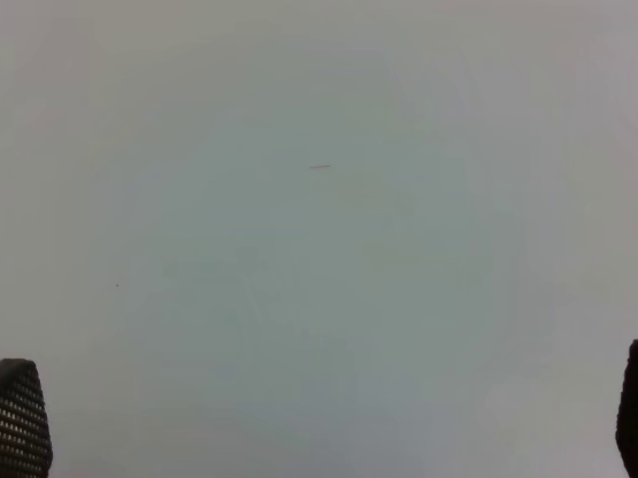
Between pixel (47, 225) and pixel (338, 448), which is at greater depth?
Pixel (47, 225), by depth.
